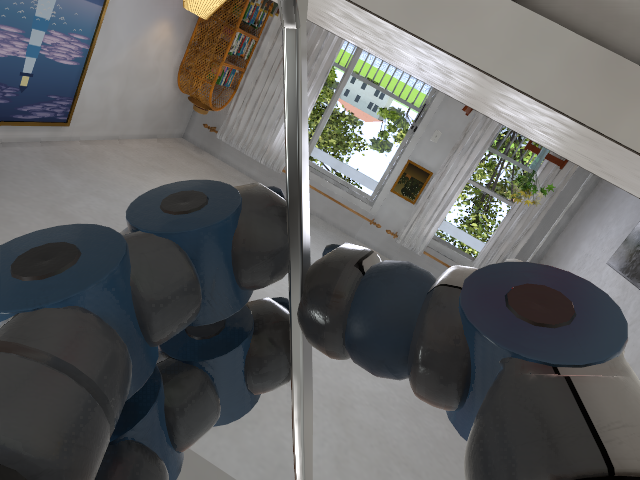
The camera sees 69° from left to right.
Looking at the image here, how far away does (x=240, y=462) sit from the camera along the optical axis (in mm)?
1821

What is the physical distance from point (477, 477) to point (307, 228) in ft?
0.171

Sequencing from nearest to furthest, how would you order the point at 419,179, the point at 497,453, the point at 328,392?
the point at 497,453
the point at 328,392
the point at 419,179

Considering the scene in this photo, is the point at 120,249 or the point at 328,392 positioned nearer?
the point at 120,249

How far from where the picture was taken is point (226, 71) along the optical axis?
4.679 meters

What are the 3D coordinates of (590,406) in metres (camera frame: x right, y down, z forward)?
(0.035, 0.021, 0.060)

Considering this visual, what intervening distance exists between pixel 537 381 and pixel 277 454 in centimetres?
208.4

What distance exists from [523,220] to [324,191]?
2075 millimetres

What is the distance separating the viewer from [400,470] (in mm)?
2224

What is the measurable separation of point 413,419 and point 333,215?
2.892 m

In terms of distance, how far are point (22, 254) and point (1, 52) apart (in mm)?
3524

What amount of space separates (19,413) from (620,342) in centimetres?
8.1

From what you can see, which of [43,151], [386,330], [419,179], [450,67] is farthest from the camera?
[419,179]

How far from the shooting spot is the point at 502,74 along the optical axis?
39.0cm

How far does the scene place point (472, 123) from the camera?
4.598m

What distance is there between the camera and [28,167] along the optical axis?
306.9cm

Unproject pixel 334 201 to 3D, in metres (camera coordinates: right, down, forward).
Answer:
(0.158, -0.418, 5.074)

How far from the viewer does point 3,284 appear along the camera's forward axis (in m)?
0.066

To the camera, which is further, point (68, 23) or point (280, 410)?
point (68, 23)

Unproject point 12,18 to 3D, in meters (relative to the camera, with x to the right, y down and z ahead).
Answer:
(-1.826, -1.315, 2.774)

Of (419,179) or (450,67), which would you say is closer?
(450,67)

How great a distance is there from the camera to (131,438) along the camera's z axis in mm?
81

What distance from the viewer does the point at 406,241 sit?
4.956 metres
